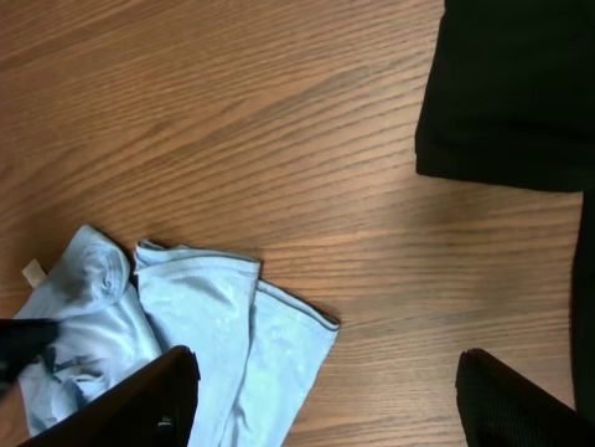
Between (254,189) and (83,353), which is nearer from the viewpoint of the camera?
(254,189)

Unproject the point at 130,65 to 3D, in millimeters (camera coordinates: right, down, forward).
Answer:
(-139, -133, 346)

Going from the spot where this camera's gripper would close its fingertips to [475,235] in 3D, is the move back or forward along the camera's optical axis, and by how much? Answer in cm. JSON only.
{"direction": "forward", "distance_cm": 18.8}

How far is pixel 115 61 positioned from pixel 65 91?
63 millimetres

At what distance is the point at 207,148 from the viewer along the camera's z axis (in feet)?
1.114

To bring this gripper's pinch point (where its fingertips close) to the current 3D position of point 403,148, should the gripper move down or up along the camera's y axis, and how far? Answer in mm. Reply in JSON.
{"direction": "up", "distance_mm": 89}

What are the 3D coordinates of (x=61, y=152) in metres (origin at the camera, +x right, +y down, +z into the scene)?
(-0.220, -0.067, 0.390)

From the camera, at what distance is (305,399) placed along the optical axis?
0.360 metres

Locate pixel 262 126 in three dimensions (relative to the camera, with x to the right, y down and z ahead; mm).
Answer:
(-27, -77, 319)

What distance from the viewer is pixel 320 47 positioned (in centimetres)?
29.2

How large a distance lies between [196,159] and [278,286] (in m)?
0.127

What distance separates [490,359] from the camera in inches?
3.19

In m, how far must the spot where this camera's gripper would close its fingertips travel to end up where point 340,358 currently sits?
0.260

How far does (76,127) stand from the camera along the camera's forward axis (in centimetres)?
37.8

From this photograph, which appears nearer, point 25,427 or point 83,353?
point 83,353

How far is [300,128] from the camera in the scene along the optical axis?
310 millimetres

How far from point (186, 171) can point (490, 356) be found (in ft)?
1.013

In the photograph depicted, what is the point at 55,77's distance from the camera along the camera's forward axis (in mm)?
375

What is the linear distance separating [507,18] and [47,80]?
38.3 centimetres

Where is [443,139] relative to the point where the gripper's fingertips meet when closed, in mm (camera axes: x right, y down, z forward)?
(95, -93, 179)

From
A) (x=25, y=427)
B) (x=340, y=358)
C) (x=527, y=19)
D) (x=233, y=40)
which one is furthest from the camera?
(x=25, y=427)

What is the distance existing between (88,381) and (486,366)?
1.510ft

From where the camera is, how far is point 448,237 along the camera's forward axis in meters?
0.290

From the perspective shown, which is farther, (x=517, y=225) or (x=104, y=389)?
(x=104, y=389)

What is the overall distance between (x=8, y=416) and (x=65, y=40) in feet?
1.429

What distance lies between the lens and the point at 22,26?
0.374 m

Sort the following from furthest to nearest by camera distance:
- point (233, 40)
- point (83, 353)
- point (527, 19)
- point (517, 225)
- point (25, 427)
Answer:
point (25, 427), point (83, 353), point (233, 40), point (517, 225), point (527, 19)
